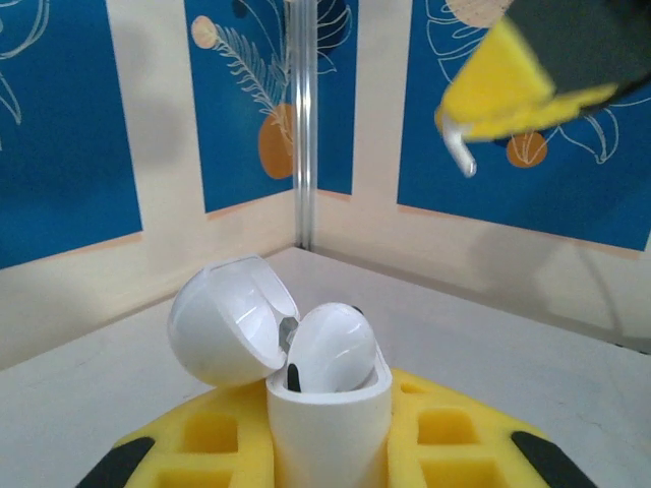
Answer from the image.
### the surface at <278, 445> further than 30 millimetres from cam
yes

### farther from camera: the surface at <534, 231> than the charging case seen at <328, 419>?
yes

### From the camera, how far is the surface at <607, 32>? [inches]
5.5 inches

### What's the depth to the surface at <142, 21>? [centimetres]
58.2 centimetres

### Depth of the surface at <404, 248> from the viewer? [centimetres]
84.4 centimetres

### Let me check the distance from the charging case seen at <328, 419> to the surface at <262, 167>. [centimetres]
82.1 centimetres

